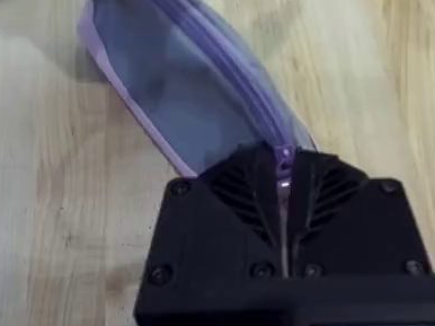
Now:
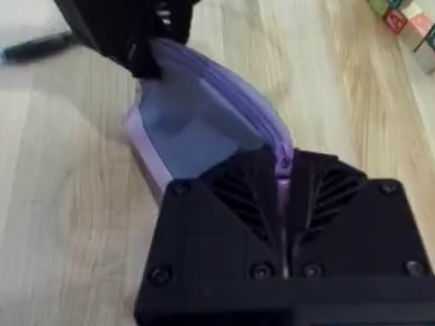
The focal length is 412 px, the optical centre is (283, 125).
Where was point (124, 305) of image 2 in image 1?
[106, 285]
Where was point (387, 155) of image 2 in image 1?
[433, 84]
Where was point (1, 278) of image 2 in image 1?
out of view
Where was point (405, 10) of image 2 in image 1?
out of view
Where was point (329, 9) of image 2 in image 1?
out of view
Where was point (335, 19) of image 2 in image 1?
out of view
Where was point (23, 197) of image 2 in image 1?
out of view
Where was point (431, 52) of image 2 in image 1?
out of view
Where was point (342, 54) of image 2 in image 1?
out of view
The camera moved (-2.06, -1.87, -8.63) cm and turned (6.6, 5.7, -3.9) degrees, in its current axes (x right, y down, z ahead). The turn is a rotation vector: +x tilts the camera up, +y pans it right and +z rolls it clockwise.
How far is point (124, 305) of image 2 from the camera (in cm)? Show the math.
Match in image 1: (106, 285)
Lens distortion: small
Corrected for the turn = (106, 285) rotated by (-6.6, -5.7, 3.9) degrees = (30, 337)
Disparity in x = 30 - 124 = -94 px
Pixels from centre = 30 - 283 = -253 px
Depth = (focal length × move right - pixels from centre × move ahead) / disparity = (412 × (-2.06) - (-253) × (-8.63)) / (-94) = (-848.72 - 2183.39) / (-94) = -3032.11 / (-94) = 32.3 cm
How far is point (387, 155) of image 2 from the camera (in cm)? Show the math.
Match in image 1: (433, 84)
Lens distortion: small
Corrected for the turn = (433, 84) rotated by (-6.6, -5.7, 3.9) degrees = (388, 141)
Disparity in y = 141 - 155 = -14 px
Pixels from centre = 141 - 125 = 16 px
Depth = (focal length × move down - pixels from centre × move ahead) / disparity = (412 × (-1.87) - 16 × (-8.63)) / (-14) = (-770.44 - (-138.08)) / (-14) = -632.36 / (-14) = 45.2 cm
